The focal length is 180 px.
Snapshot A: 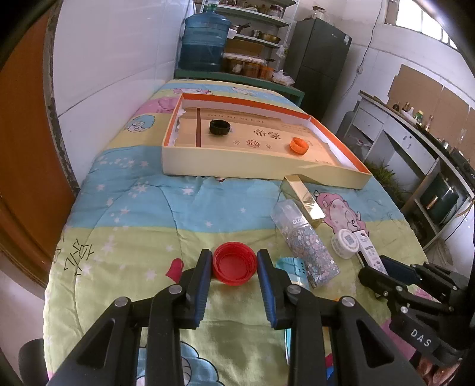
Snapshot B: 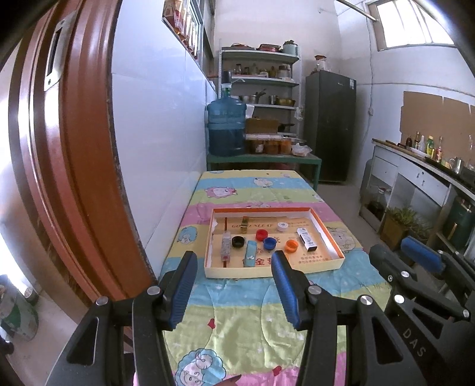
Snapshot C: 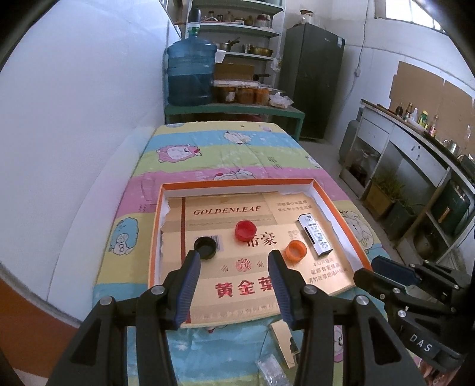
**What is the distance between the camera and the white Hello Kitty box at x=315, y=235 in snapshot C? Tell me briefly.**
Around 26.6 centimetres.

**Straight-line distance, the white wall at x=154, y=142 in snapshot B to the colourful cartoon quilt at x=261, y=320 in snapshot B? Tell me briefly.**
39.7 centimetres

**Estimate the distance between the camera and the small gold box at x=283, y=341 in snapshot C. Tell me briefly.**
Around 15.1 centimetres.

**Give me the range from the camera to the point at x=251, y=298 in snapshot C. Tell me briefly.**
Somewhere near 20.2 centimetres.

